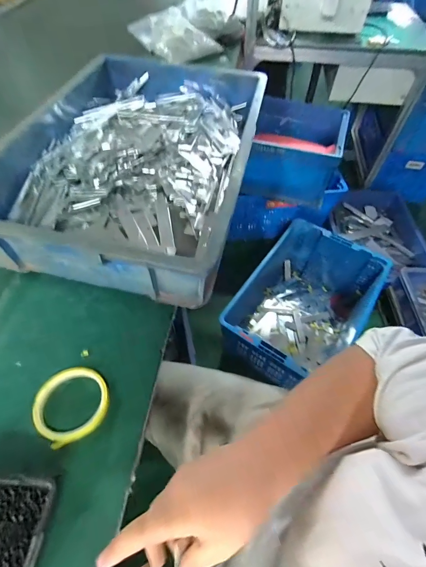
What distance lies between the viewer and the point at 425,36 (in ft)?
3.953

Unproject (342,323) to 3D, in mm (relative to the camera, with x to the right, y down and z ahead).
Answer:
(558, 173, 1251)

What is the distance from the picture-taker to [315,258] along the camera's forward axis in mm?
1319

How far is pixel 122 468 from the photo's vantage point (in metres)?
0.361

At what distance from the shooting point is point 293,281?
1.431 m

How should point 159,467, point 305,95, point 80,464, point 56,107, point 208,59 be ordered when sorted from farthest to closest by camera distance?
point 305,95
point 208,59
point 56,107
point 159,467
point 80,464

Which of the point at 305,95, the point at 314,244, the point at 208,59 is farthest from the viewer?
the point at 305,95

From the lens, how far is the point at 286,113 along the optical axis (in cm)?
135.9

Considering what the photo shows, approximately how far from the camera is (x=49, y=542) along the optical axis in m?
0.319

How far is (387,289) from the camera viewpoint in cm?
122.5

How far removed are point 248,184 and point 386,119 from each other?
866mm

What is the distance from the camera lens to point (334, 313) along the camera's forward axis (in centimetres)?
130.4

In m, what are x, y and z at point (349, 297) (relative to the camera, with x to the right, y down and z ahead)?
(0.604, 0.061, 1.291)

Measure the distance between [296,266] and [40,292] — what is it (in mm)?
1154

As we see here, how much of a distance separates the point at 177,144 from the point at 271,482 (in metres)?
0.612

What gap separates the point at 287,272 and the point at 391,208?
2.401ft

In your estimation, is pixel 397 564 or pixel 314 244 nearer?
pixel 397 564

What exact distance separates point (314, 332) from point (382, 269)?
357 millimetres

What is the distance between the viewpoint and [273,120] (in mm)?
1385

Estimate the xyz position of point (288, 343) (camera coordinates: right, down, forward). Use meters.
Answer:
(0.308, 0.245, 1.192)

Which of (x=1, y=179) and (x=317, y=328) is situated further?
(x=317, y=328)

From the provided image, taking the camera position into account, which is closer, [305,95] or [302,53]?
[302,53]

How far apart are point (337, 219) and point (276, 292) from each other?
1.915ft
